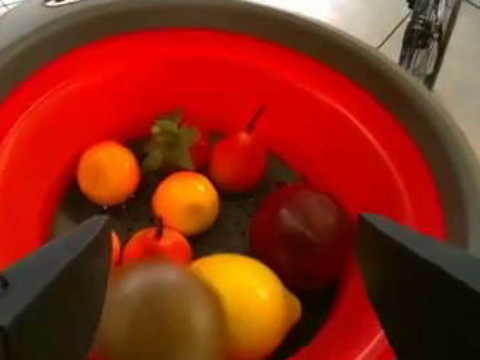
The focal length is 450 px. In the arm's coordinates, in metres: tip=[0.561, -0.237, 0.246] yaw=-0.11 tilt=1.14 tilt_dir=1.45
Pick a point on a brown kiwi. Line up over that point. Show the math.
Brown kiwi: at (159, 320)
Spot straight below the gripper: (224, 327)
Gap right in the image ≈ -0.022 m
Gap up in the image ≈ -0.001 m
Image right, in the arm's axes = (cos(yaw), sin(yaw)) = (cos(-0.11), sin(-0.11)) = (0.994, -0.110)
Image up, in the arm's axes = (-sin(yaw), cos(yaw)) = (0.110, 0.994)
Move = gap right × image right + gap up × image up = -0.022 × (0.994, -0.110) + (-0.001) × (0.110, 0.994) = (-0.022, 0.001) m
New position = tip + move = (0.561, -0.237) + (-0.022, 0.001) = (0.539, -0.236) m
Length of the move = √((-0.022)² + 0.001²) = 0.022 m
Lined up already (within 0.02 m)? 0.022 ≥ 0.02, so no
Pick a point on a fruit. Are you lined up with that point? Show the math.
Fruit: at (188, 202)
Spot straight below the gripper: (224, 327)
Gap right in the image ≈ -0.013 m
Gap up in the image ≈ 0.067 m
Image right, in the arm's axes = (cos(yaw), sin(yaw)) = (cos(-0.11), sin(-0.11)) = (0.994, -0.110)
Image up, in the arm's axes = (-sin(yaw), cos(yaw)) = (0.110, 0.994)
Move = gap right × image right + gap up × image up = -0.013 × (0.994, -0.110) + 0.067 × (0.110, 0.994) = (-0.006, 0.068) m
New position = tip + move = (0.561, -0.237) + (-0.006, 0.068) = (0.555, -0.169) m
Length of the move = √((-0.006)² + 0.068²) = 0.068 m
Lined up (within 0.02 m)? 0.068 ≥ 0.02, so no
